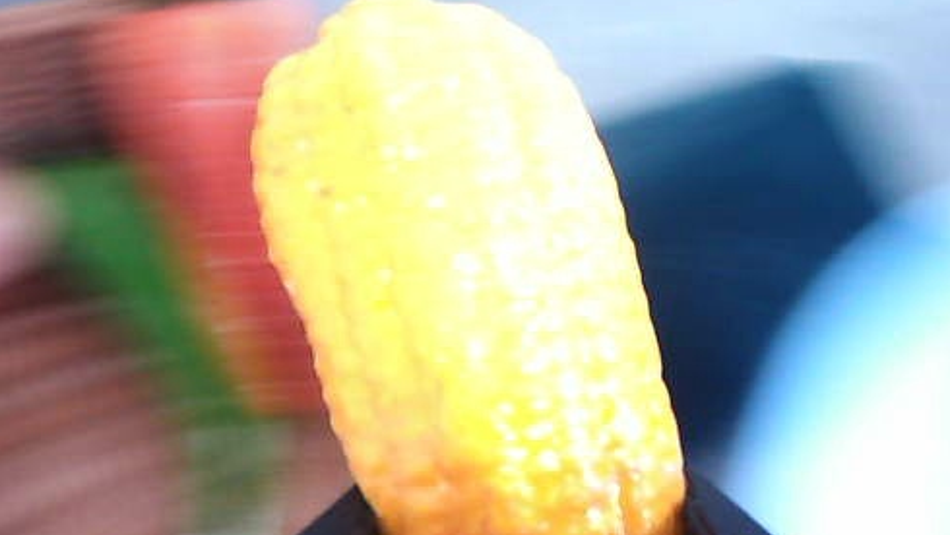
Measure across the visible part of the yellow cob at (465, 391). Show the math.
Physical size ≈ 3.9 cm
Edges: (334, 428), (655, 339)
Size in the image = √((655 - 334)² + (428 - 339)²) = 333 px
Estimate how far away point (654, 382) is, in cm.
10.3
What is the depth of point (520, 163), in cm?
9.4
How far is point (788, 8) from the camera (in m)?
0.50
